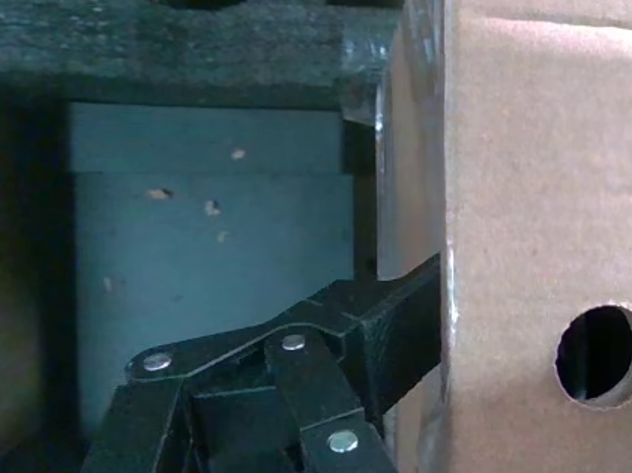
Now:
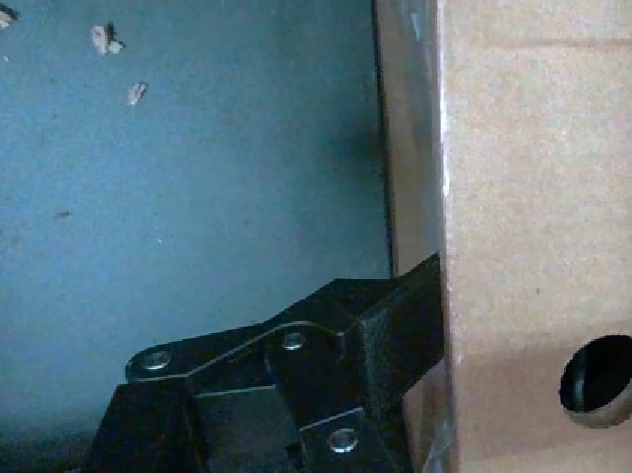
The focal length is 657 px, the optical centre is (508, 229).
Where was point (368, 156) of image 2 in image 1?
[345, 275]
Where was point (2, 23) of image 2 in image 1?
[163, 198]
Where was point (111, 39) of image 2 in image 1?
[215, 208]
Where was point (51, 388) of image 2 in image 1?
hidden
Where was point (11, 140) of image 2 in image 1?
[156, 258]
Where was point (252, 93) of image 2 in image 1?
[284, 238]
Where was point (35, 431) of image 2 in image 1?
hidden
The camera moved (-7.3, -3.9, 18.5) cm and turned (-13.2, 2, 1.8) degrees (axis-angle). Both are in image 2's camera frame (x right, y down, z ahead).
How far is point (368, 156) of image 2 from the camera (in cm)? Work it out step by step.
Same point in image 1: (345, 275)
Lens distortion: small
Without the rotation = (345, 275) rotated by (13.2, -2, -1.8) degrees = (318, 128)
Parallax in x = 318 − 368 = -50 px
Pixels from centre = 318 − 508 = -190 px
Depth = (focal length × move right − pixels from centre × move ahead) ÷ parallax = (657 × (-7.3) − (-190) × 18.5) ÷ (-50) = (-4796.1 − (-3515)) ÷ (-50) = -1281.1 ÷ (-50) = 25.6 cm
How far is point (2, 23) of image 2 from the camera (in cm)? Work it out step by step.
Same point in image 1: (163, 198)
Lens distortion: too large to triangulate
Depth by eye ≈ 20.9 cm
